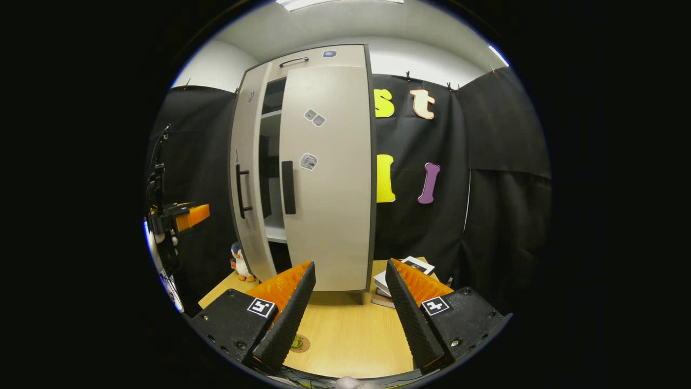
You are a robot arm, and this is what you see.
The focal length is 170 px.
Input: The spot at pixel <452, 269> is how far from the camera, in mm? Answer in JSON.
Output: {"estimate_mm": 1077}
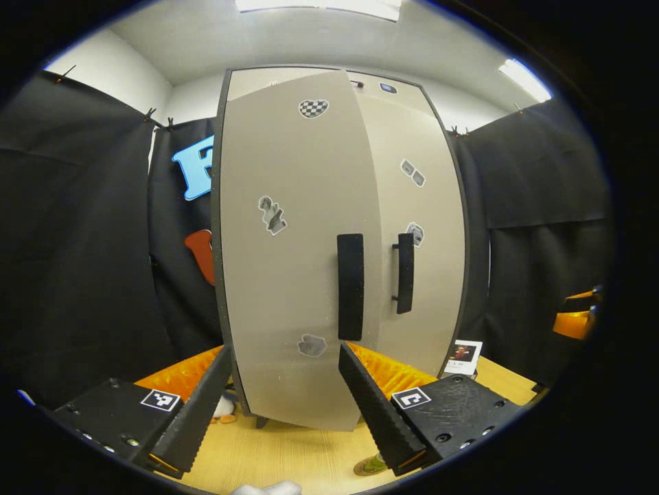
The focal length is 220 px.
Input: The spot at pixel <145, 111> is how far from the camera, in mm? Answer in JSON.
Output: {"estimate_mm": 552}
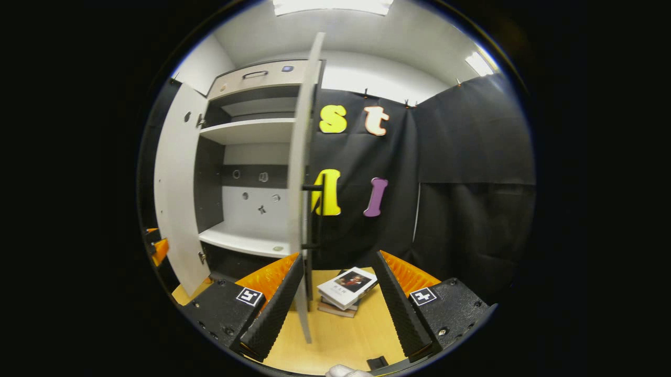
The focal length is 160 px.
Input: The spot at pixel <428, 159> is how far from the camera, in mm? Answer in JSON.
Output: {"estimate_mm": 1002}
